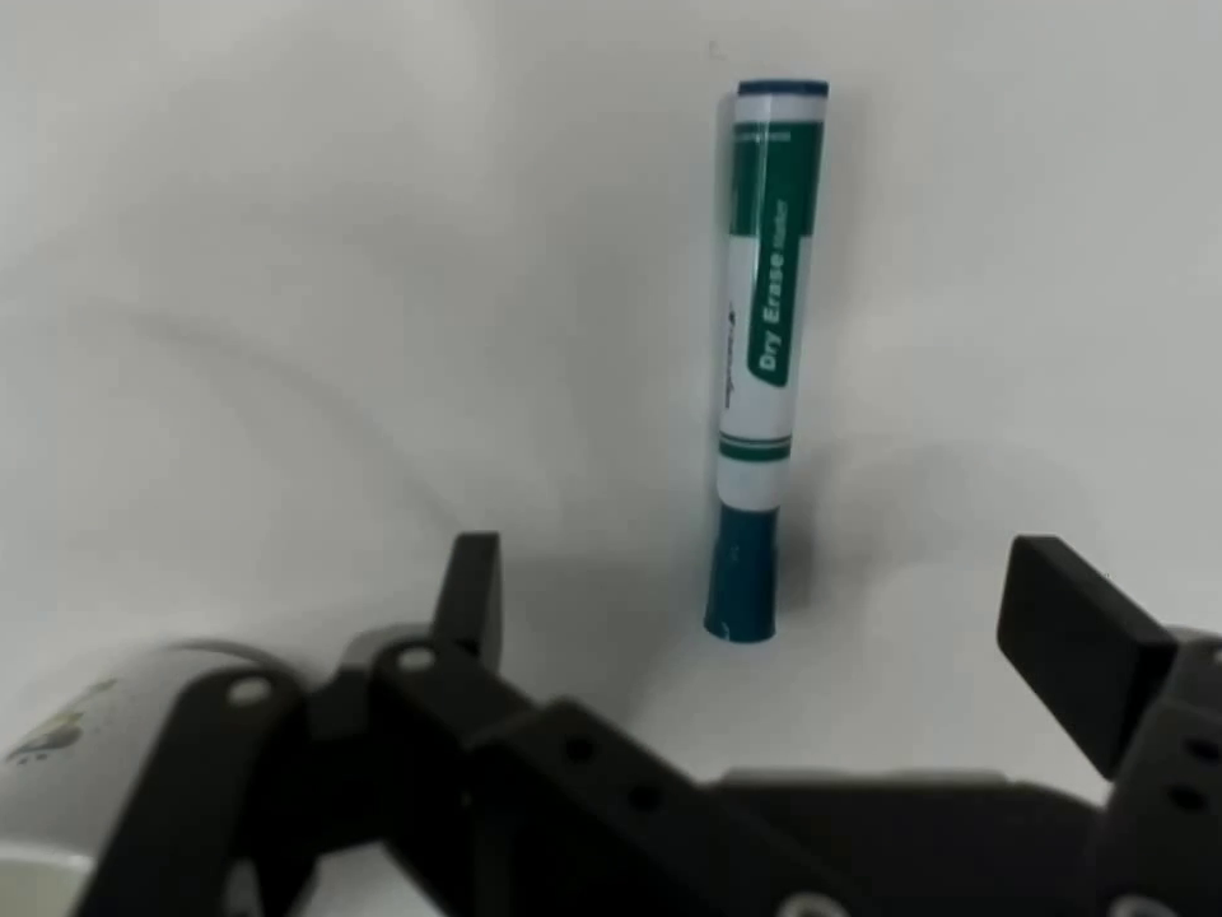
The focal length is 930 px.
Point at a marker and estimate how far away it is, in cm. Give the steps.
Pixel: (770, 319)
Endpoints: (724, 639), (779, 79)
Size in the image = sqrt((779 - 724)^2 + (639 - 79)^2) = 563 px
Actual size ≈ 12.5 cm
Depth = focal length * actual size / size in the image = 930 * 12.5 / 563 = 20.6 cm
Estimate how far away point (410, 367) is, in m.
0.215
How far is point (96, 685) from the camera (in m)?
0.217
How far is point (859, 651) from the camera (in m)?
0.242
